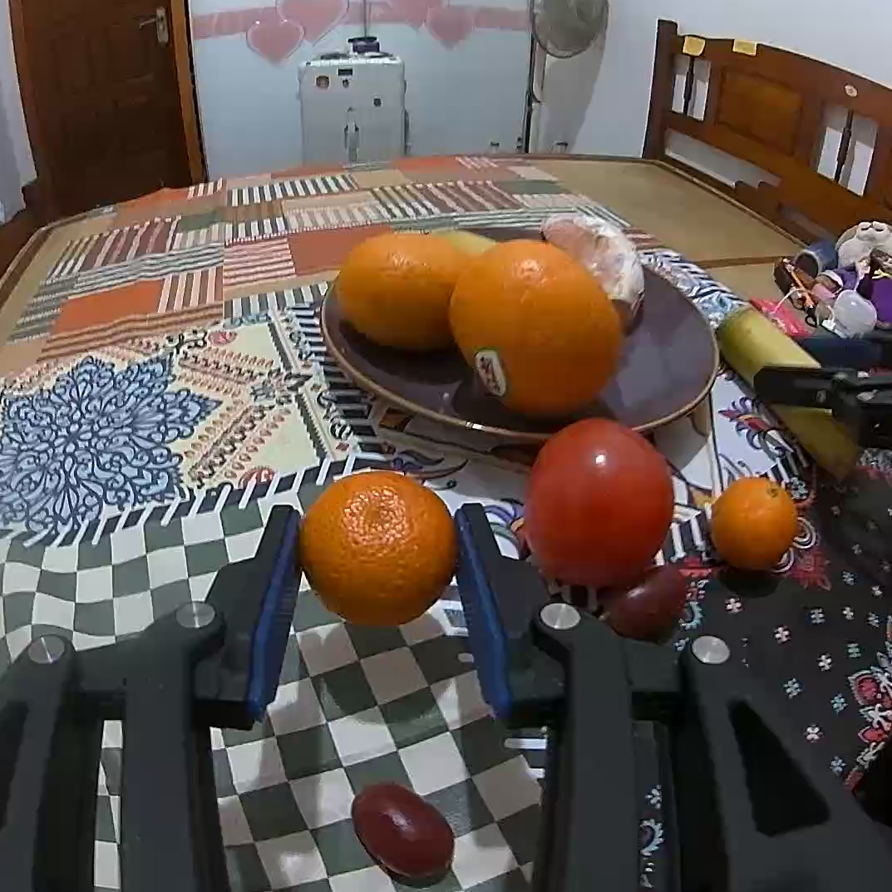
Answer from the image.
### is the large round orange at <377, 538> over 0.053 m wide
No

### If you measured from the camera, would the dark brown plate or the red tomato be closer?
The red tomato

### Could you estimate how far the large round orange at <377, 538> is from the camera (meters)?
0.102 m

